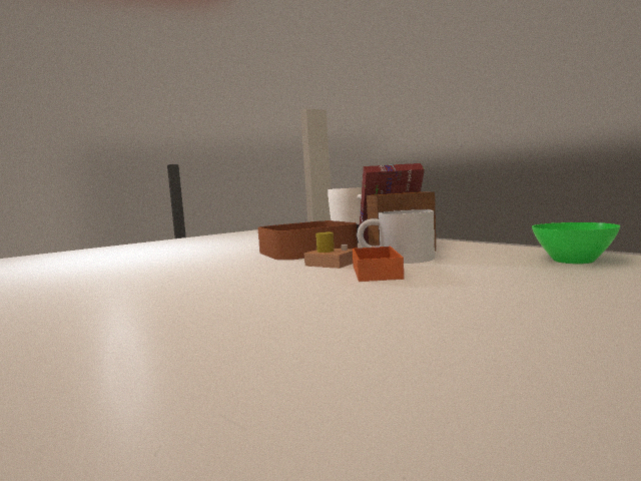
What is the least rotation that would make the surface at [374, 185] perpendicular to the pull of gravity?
Around 60 deg

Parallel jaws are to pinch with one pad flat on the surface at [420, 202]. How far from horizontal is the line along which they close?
Around 0 deg

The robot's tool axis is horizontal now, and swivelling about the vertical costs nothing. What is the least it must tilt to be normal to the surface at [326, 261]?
Around 0 deg

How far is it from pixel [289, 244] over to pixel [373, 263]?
Around 0.239 metres

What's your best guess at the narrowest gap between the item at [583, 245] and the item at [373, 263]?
Around 0.198 metres

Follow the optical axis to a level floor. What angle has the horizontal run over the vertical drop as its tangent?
Around 83 deg

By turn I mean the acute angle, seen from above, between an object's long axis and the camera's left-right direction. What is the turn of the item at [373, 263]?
Around 89 deg

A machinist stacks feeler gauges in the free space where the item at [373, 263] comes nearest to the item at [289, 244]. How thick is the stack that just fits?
Around 0.130 metres

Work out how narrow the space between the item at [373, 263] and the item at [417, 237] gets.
Around 0.010 metres

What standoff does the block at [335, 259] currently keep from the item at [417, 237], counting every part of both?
Around 0.010 metres

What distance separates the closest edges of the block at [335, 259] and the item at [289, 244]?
Around 0.043 metres

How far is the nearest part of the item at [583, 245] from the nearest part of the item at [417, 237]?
Around 0.139 metres

